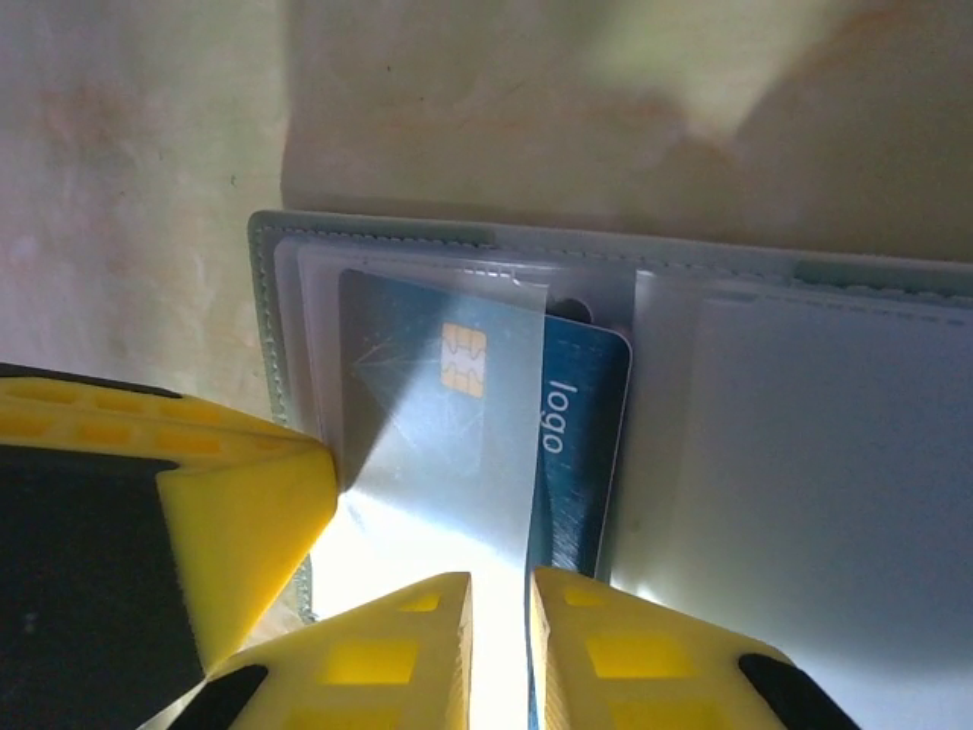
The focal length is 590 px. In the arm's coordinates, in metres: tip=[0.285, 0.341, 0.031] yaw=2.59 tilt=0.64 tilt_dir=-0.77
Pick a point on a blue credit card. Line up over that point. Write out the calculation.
Blue credit card: at (586, 441)
Where the gripper would land: (528, 572)
Error right in the image ≈ 0.011 m
Error up in the image ≈ 0.027 m
Image right, in the arm's axes = (cos(yaw), sin(yaw)) = (cos(2.59), sin(2.59)) = (-0.852, 0.524)
Image up, in the arm's axes = (-sin(yaw), cos(yaw)) = (-0.524, -0.852)
Move = error right × image right + error up × image up = 0.011 × (-0.852, 0.524) + 0.027 × (-0.524, -0.852) = (-0.024, -0.017) m
Goal = tip + move = (0.285, 0.341) + (-0.024, -0.017) = (0.261, 0.324) m
Length of the move = √((-0.024)² + (-0.017)²) = 0.029 m
Already lined up (within 0.02 m)? 0.029 ≥ 0.02, so no
